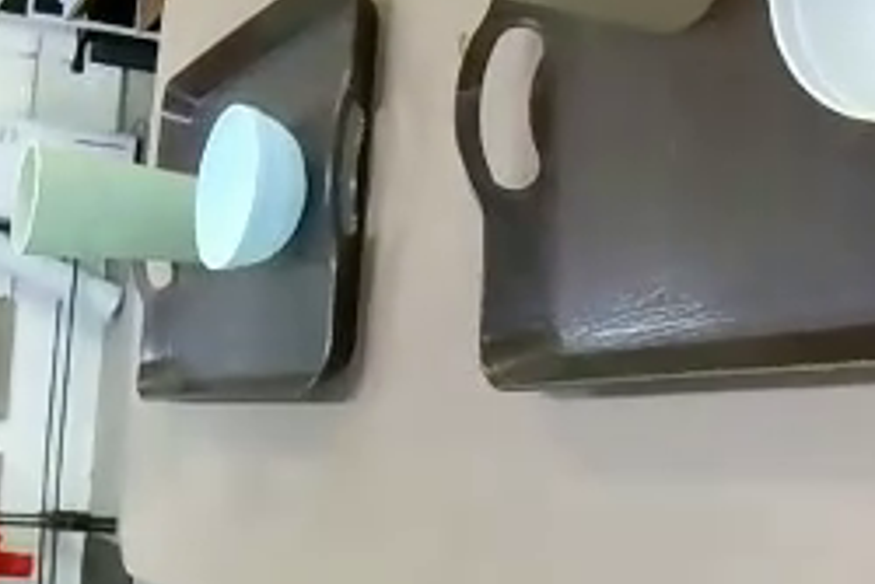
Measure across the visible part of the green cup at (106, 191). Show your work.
Physical size ≈ 7.7 cm
Edge pixels: (103, 256), (108, 154)
Size in the image = √((108 - 103)² + (256 - 154)²) = 102 px
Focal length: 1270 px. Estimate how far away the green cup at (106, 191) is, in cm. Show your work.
Distance = focal length · physical size / size in the image = 1270 · 7.7 / 102 = 95.9 cm
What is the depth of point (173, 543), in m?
1.063
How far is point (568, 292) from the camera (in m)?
0.587
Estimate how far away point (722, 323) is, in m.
0.492
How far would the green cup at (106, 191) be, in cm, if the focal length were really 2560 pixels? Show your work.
Distance = focal length · physical size / size in the image = 2560 · 7.7 / 102 = 193.3 cm
